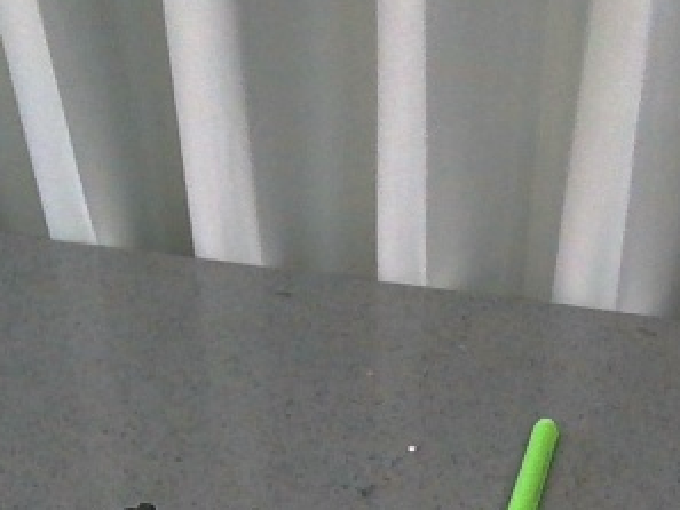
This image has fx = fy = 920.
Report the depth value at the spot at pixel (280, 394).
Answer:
Approx. 23.6 inches.
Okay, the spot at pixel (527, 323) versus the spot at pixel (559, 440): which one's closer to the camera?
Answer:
The spot at pixel (559, 440).
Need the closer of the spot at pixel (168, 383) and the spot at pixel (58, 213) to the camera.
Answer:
The spot at pixel (168, 383).
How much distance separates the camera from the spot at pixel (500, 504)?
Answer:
Approx. 19.5 inches.
